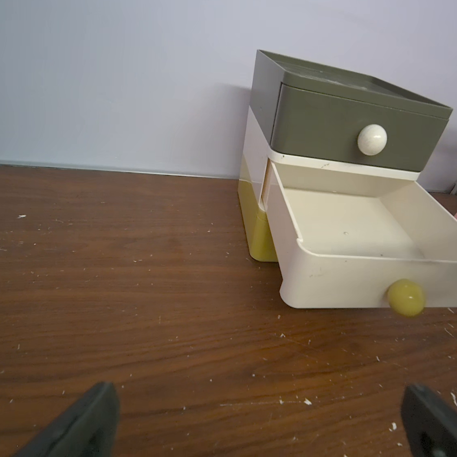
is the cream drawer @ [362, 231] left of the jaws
nope
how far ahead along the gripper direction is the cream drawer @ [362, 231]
9.5 inches along the approach axis.
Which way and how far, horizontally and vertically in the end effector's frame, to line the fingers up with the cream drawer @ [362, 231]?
The gripper should go 4.6 inches right and 2.5 inches down.
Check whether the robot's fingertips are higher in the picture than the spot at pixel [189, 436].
Yep.
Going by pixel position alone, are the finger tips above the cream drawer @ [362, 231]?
Nope.
